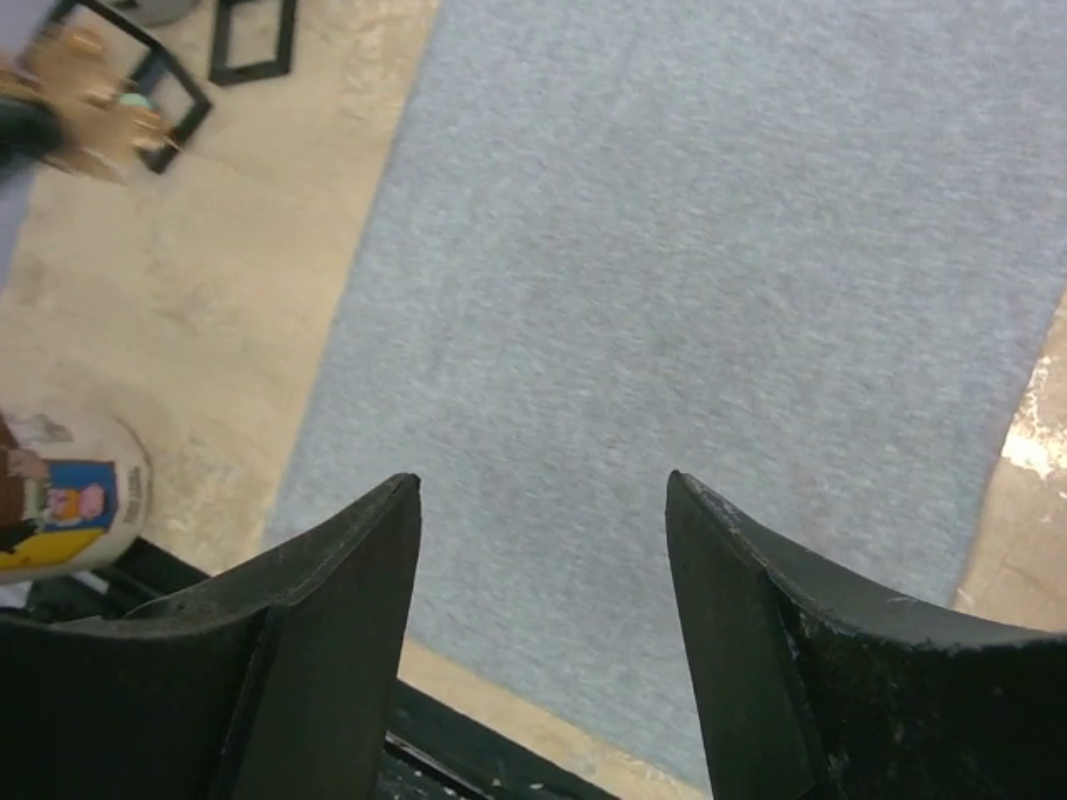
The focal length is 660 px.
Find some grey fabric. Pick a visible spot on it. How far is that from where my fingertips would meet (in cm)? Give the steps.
Where the fingertips would meet: at (540, 489), depth ~ 14.9 cm
Grey fabric: at (739, 242), depth ~ 33.5 cm
Ahead = object depth - fingertip depth = 33.5 - 14.9 = 18.6 cm
Right of the fingertips ~ 10.0 cm
Down from the fingertips ~ -10.4 cm
Distance = sqrt(ahead**2 + right**2 + down**2) = sqrt(18.6**2 + 10.0**2 + (-10.4)**2) = 23.5 cm
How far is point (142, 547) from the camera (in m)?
0.470
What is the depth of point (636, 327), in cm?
35.0
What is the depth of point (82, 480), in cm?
42.8
